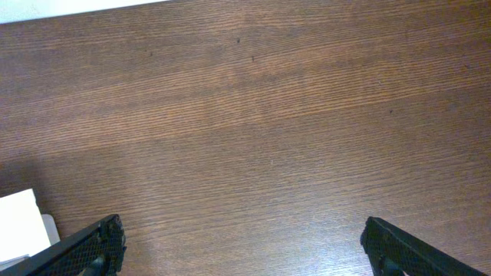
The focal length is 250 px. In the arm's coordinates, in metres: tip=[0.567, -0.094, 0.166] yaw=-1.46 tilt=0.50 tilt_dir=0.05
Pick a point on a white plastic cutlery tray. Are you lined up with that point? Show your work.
White plastic cutlery tray: pixel (20, 222)
Spot straight below the gripper: (237, 181)
Offset right in the picture ≈ -0.214 m
Offset up in the picture ≈ -0.041 m
Picture right, in the arm's axes = (cos(yaw), sin(yaw)) = (cos(-1.46), sin(-1.46)) = (0.111, -0.994)
Picture up, in the arm's axes = (-sin(yaw), cos(yaw)) = (0.994, 0.111)
Move = offset right × picture right + offset up × picture up = -0.214 × (0.111, -0.994) + (-0.041) × (0.994, 0.111) = (-0.065, 0.208) m
Target = tip + move = (0.567, -0.094) + (-0.065, 0.208) = (0.502, 0.114) m
Length of the move = √((-0.065)² + 0.208²) = 0.218 m
Lined up (within 0.02 m)? 0.218 ≥ 0.02, so no
